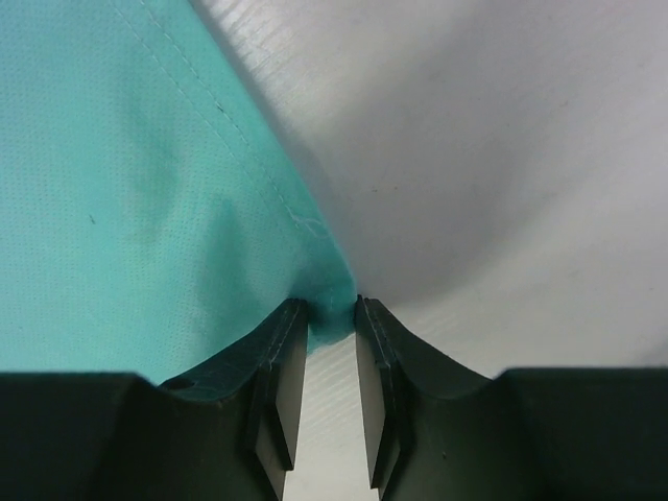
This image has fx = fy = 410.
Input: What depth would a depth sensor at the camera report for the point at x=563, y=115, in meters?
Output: around 0.122m
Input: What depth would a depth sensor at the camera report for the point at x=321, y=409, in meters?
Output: around 0.176m
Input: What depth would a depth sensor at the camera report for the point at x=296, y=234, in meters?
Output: around 0.136m
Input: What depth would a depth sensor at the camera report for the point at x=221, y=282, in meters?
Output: around 0.144m
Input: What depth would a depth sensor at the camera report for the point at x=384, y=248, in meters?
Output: around 0.140m
